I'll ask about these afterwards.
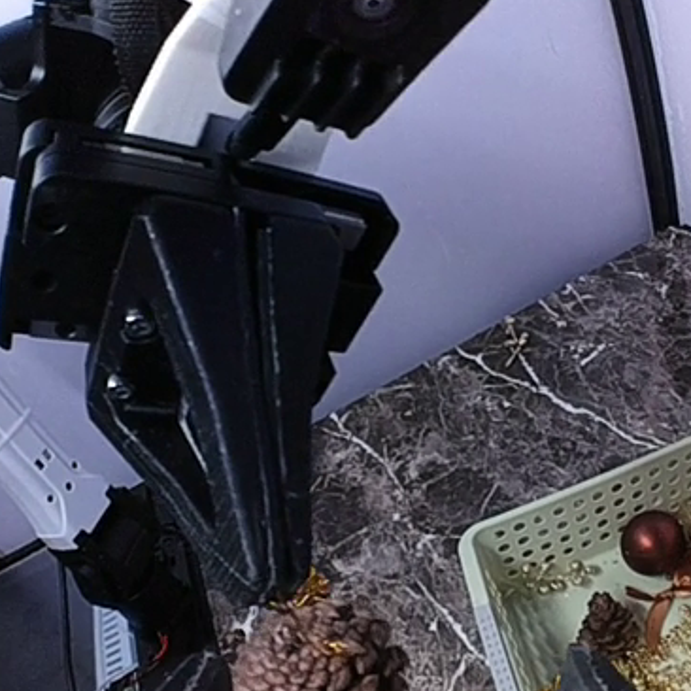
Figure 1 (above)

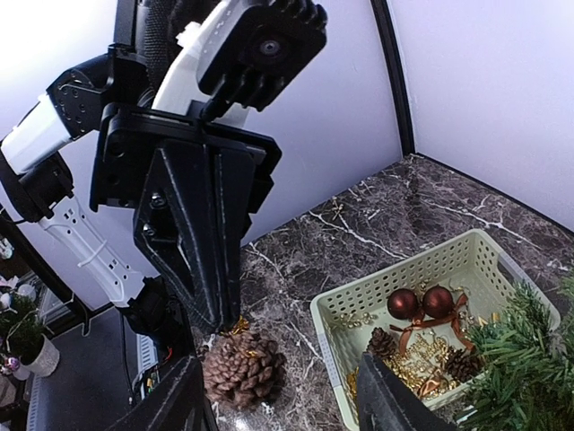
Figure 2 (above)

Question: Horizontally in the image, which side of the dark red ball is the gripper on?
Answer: left

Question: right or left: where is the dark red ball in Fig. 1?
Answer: right

